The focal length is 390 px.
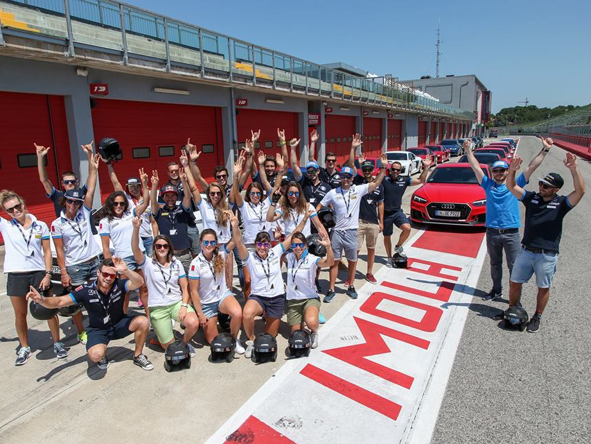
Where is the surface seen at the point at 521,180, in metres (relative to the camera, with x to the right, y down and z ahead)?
(3.12, -0.58, 5.41)

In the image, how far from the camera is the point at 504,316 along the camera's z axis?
5005 mm

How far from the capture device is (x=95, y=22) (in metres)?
9.72

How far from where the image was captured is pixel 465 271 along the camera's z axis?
7086 mm

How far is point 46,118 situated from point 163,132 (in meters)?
3.86

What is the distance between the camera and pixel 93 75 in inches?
411

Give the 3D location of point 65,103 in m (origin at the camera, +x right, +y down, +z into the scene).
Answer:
(-6.11, -3.16, 10.10)

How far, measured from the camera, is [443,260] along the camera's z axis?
7738 mm

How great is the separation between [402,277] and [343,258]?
1.56m

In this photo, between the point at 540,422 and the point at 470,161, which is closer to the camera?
the point at 540,422

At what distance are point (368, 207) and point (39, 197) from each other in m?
8.52

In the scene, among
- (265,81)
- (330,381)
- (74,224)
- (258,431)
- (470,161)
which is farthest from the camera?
(265,81)

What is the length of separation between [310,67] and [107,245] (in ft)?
55.5

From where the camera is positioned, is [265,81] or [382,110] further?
[382,110]

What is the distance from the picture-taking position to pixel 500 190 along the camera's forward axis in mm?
5561

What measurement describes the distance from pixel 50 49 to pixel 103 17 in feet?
7.13

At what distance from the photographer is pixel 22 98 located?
9.29m

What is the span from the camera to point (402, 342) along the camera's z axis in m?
4.69

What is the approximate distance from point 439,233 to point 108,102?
32.8ft

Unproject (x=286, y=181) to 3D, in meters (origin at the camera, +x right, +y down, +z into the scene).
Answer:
(-0.17, -0.74, 7.06)

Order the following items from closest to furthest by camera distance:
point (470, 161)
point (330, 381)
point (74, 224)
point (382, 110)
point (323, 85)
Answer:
point (330, 381)
point (74, 224)
point (470, 161)
point (323, 85)
point (382, 110)

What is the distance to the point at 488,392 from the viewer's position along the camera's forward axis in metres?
3.66

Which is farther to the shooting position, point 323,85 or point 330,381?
point 323,85
